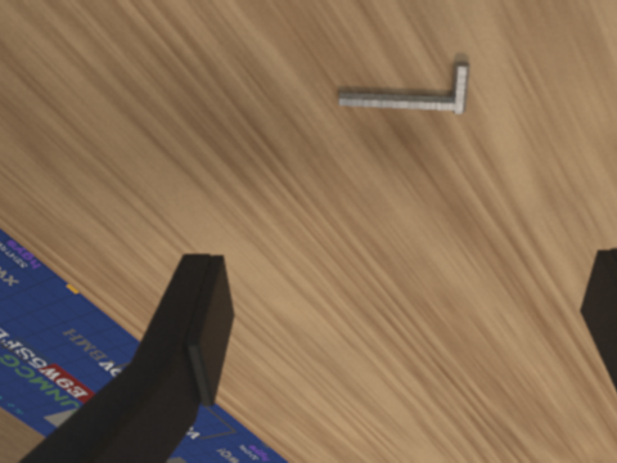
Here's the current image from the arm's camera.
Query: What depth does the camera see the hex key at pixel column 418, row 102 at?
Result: 16.0 cm
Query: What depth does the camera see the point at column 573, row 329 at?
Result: 21.0 cm
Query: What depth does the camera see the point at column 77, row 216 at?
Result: 22.7 cm
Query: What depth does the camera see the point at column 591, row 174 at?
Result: 16.6 cm
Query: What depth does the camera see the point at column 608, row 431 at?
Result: 24.5 cm
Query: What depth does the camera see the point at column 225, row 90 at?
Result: 17.6 cm
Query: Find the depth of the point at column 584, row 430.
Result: 24.8 cm
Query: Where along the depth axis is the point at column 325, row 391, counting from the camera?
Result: 27.0 cm
